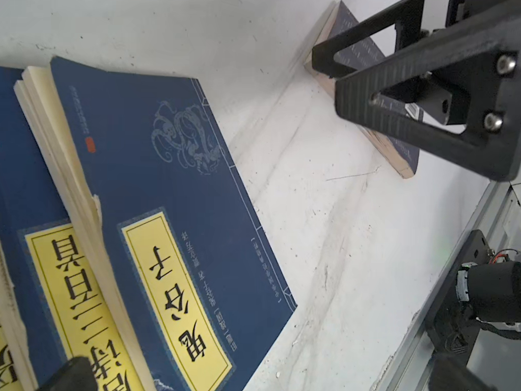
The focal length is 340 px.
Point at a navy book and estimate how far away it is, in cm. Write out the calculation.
Pixel: (206, 293)
Endpoints: (123, 73), (241, 389)
Span in the image = √((241 − 123)² + (389 − 73)²) = 337 px
Real span ≈ 18.3 cm
Depth = focal length × real span ÷ span in the image = 340 × 18.3 ÷ 337 = 18.5 cm
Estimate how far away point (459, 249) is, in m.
0.47
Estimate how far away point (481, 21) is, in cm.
13.2
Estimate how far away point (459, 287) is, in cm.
41.1
